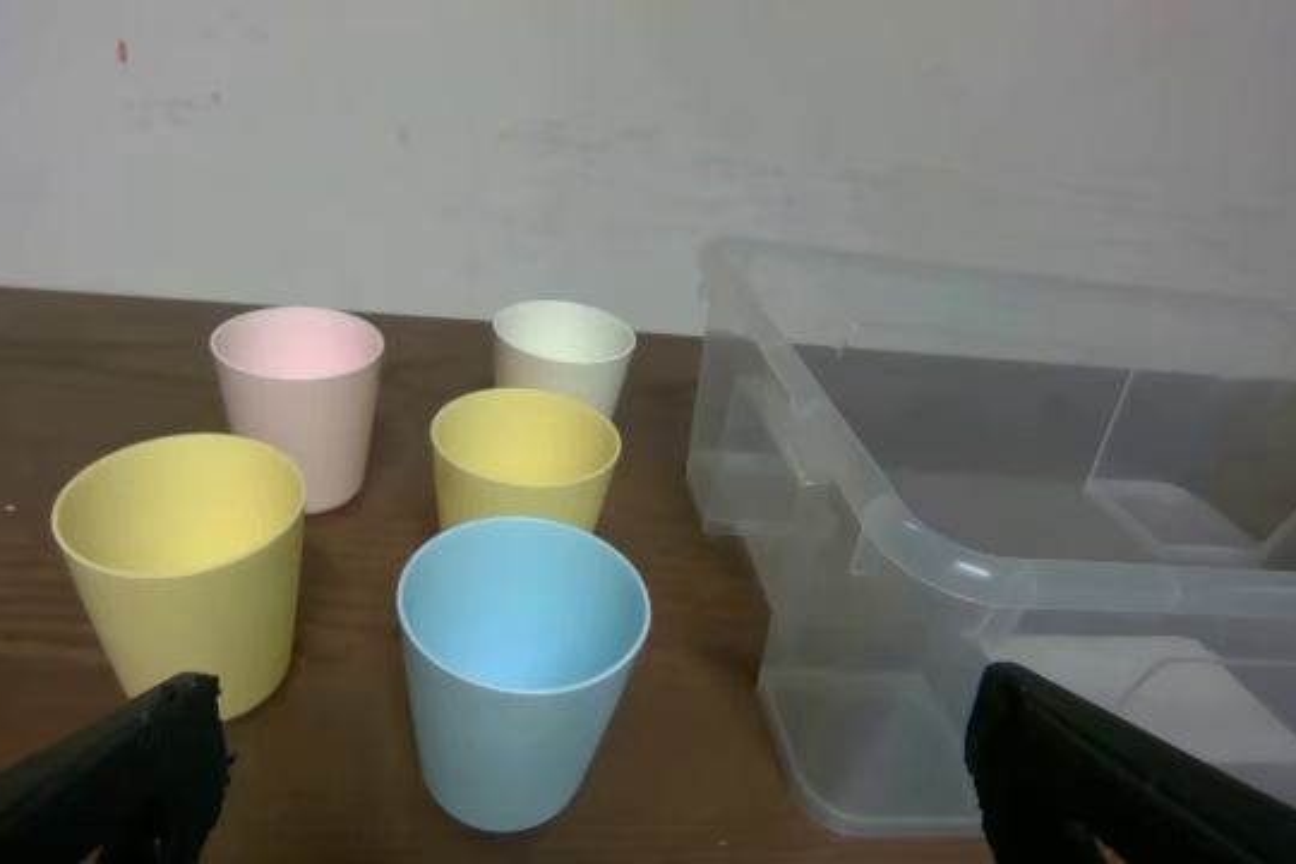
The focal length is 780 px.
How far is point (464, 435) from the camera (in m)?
0.334
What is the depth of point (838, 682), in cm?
24.6
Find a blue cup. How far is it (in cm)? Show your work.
Location: (524, 601)
Endpoints: (512, 516), (552, 815)
Size in the image = √((552 - 512)² + (815 - 516)²) = 302 px
Real size ≈ 9.7 cm
Depth = focal length × real size / size in the image = 780 × 9.7 / 302 = 25.1 cm
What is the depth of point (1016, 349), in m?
0.453
